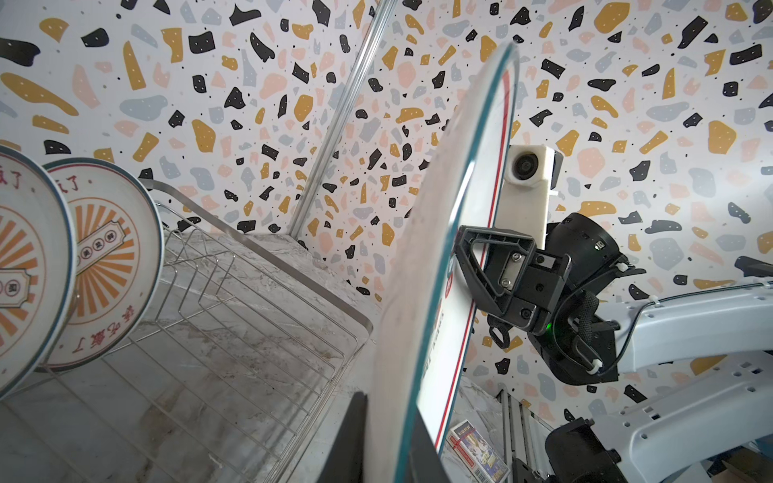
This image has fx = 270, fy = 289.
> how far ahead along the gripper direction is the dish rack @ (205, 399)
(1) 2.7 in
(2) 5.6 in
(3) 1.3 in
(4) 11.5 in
(2)
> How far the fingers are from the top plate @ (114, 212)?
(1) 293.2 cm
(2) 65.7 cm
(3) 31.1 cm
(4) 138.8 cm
(3)
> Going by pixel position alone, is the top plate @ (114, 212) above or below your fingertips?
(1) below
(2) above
(2)
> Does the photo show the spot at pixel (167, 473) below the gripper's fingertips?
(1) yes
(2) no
(1)
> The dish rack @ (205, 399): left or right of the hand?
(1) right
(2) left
(2)
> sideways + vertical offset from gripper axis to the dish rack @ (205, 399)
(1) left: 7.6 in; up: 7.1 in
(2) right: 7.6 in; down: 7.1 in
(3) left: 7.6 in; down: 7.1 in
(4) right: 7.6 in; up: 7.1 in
(3)
